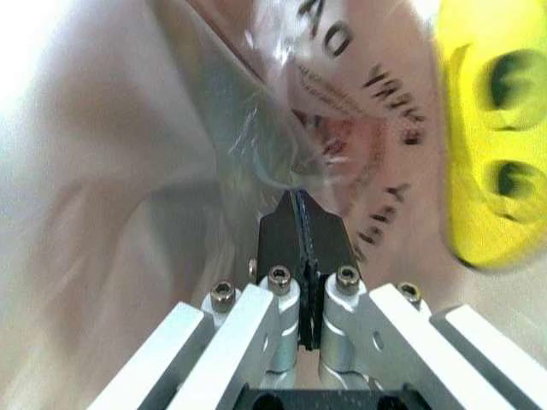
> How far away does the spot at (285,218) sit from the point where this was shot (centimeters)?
approx. 11.6 centimeters
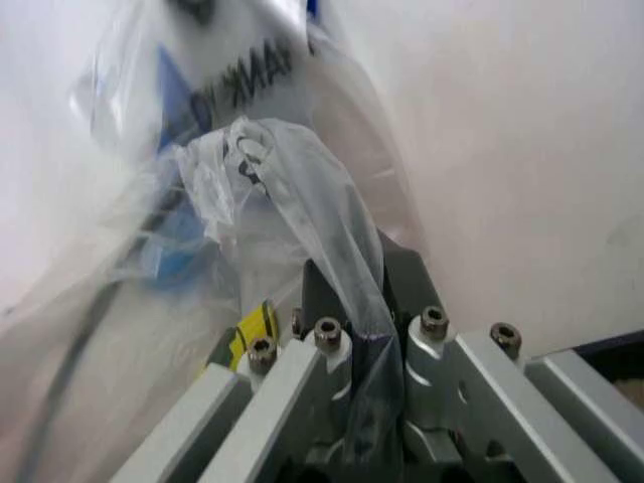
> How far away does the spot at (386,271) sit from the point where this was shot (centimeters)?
approx. 11.4 centimeters
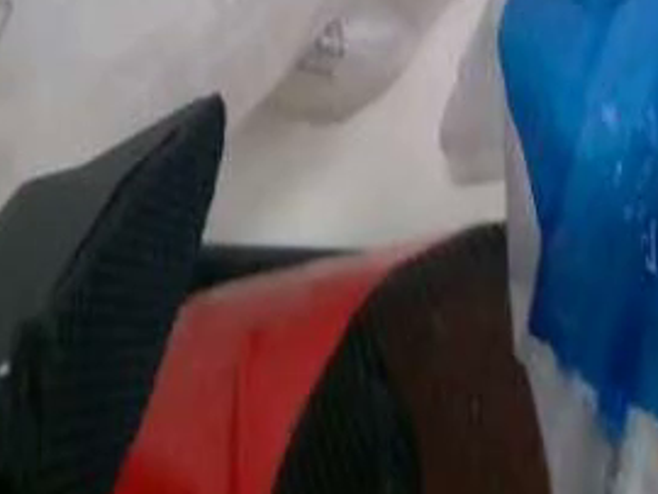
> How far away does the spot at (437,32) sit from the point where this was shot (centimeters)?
approx. 53.9 centimeters
